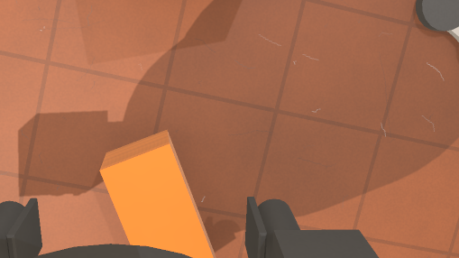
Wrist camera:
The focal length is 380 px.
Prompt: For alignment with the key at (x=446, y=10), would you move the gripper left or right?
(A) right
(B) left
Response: A

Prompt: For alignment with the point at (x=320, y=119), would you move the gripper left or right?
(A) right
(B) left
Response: A

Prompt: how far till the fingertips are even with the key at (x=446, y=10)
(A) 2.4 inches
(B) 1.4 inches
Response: B

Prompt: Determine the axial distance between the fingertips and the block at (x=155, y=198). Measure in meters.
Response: 0.007 meters

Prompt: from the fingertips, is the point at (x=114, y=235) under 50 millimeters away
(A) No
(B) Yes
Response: B

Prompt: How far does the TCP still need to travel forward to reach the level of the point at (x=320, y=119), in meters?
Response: 0.031 meters

